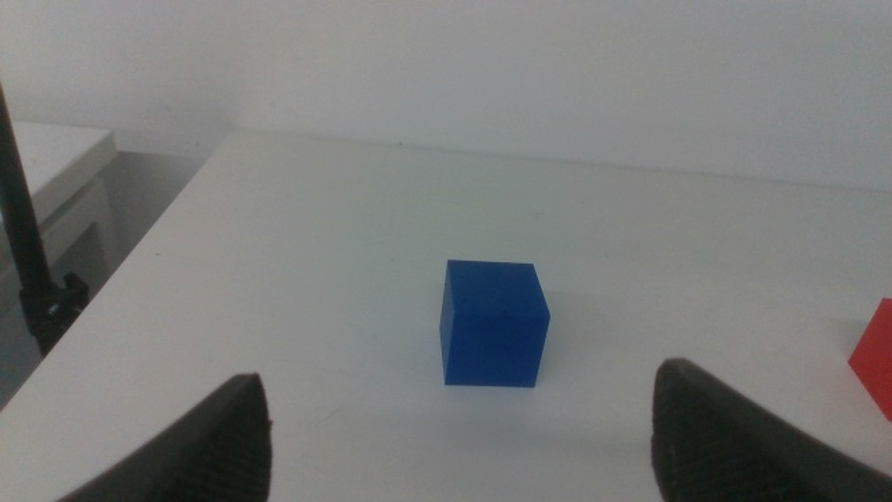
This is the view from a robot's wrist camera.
Operator: Hey, is the blue cube at 494,320 within 120 millimetres of your fingertips right now? Write 1 for yes and 0 for no.
Robot: 0
Operator: To grab the dark pole at 53,304, do I steer left or right?
Robot: Left.
Operator: So is the red cube at 871,356 left of the fingers, or right of them?
Robot: Right.
